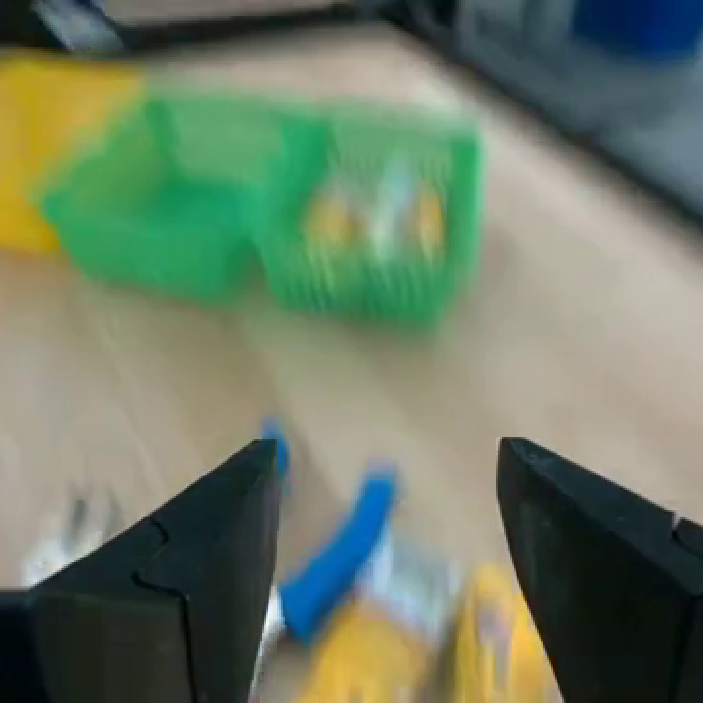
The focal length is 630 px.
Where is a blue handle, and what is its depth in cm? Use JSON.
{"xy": [313, 592], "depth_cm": 22.2}
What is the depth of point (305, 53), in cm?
62.8
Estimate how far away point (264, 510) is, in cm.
8.8
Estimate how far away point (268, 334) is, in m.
0.341
